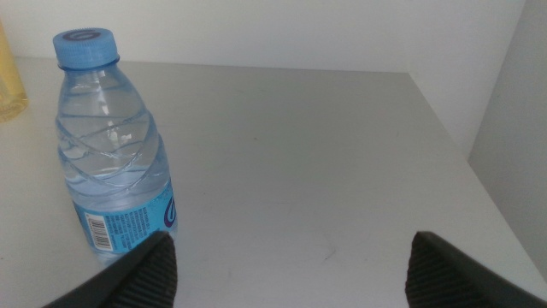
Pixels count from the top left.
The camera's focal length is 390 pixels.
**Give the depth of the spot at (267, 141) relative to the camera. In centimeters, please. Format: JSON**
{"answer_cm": 42.9}

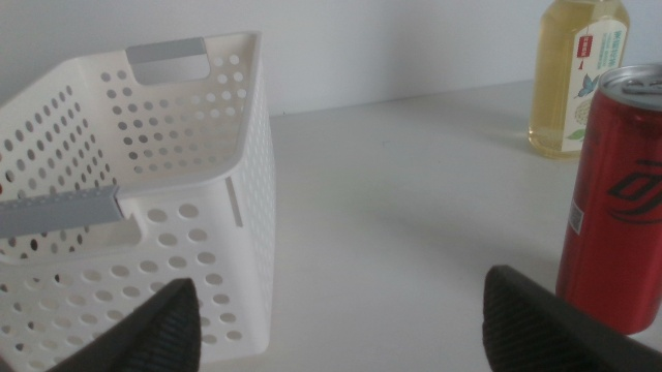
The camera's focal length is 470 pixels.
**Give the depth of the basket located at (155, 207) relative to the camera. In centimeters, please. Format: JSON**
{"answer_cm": 22.9}

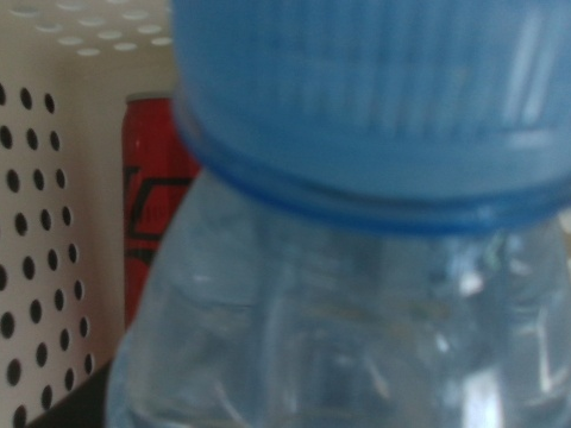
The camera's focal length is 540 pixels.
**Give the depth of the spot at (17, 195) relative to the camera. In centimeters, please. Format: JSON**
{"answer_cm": 20.3}

